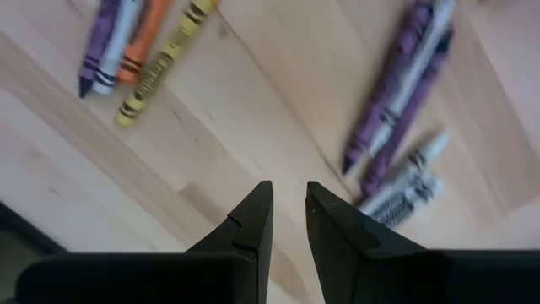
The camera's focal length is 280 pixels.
Give the horizontal offset in the image from the fingertips to the yellow crayon at (133, 104). In centimetres, please. left: 8.1 centimeters
Tell me the distance from the viewpoint to the purple crayon at (105, 17). In centimetres, please. about 12.7 centimeters
if the hand moves 3 centimeters straight ahead, does it still fall short of the yellow crayon at (133, 104) yes
Checking alignment with the purple crayon at (105, 17): does the arm go left or right? left
